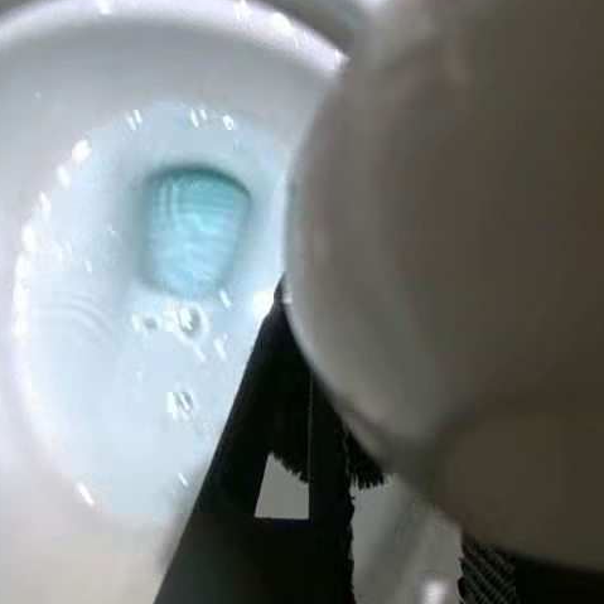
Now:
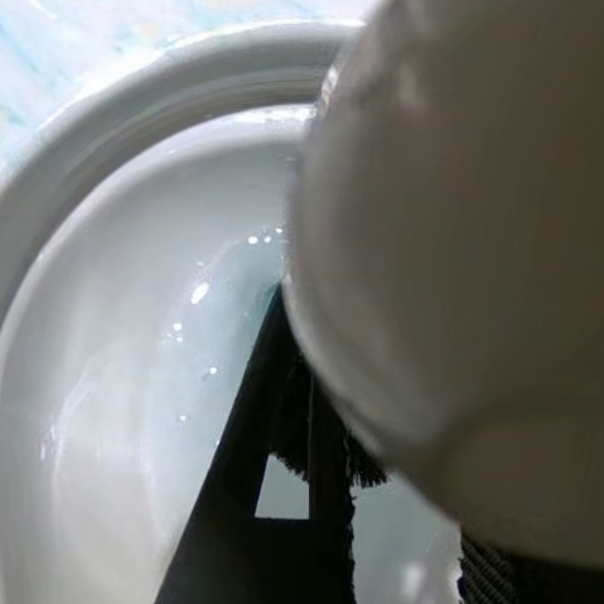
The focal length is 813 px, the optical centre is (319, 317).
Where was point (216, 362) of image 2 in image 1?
[89, 246]
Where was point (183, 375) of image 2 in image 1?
[54, 255]
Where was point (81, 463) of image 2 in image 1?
out of view
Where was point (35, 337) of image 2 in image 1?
out of view
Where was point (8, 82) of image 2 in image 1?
out of view
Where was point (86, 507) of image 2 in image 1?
out of view
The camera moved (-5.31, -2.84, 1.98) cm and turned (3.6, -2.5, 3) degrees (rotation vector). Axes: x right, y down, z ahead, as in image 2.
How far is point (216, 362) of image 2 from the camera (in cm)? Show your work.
Match in image 1: (89, 246)
Lens distortion: small
Corrected for the turn = (89, 246) rotated by (-3.6, 2.5, -3) degrees = (125, 309)
Disparity in x = 125 − 216 = -91 px
Pixels from centre = 125 − 319 = -194 px
Depth = (focal length × move right − pixels from centre × move ahead) / disparity = (813 × (-5.31) − (-194) × 1.98) / (-91) = (-4317.03 − (-384.12)) / (-91) = -3932.91 / (-91) = 43.2 cm
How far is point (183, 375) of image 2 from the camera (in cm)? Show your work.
Match in image 1: (54, 255)
Lens distortion: small
Corrected for the turn = (54, 255) rotated by (-3.6, 2.5, -3) degrees = (92, 319)
Disparity in x = 92 − 183 = -91 px
Pixels from centre = 92 − 319 = -227 px
Depth = (focal length × move right − pixels from centre × move ahead) / disparity = (813 × (-5.31) − (-227) × 1.98) / (-91) = (-4317.03 − (-449.46)) / (-91) = -3867.57 / (-91) = 42.5 cm
